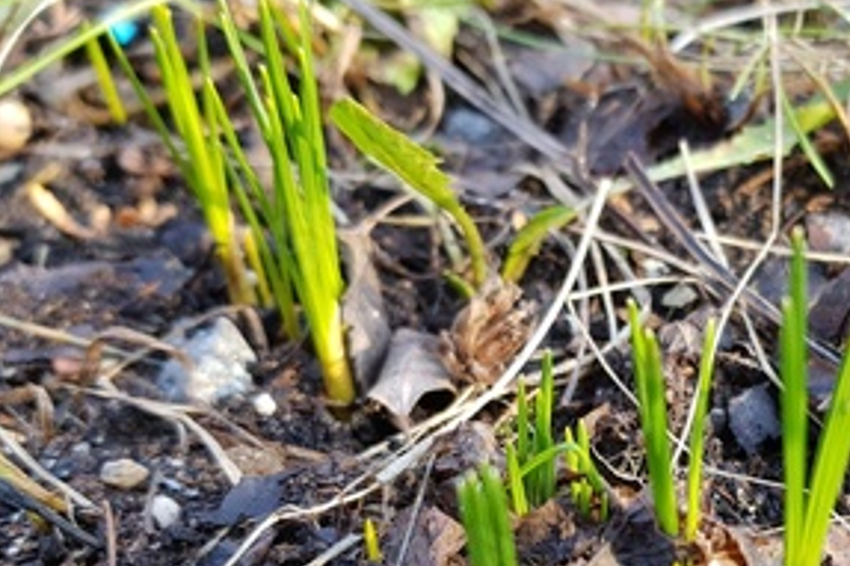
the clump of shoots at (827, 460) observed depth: 303 mm.
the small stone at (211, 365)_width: 19 mm.
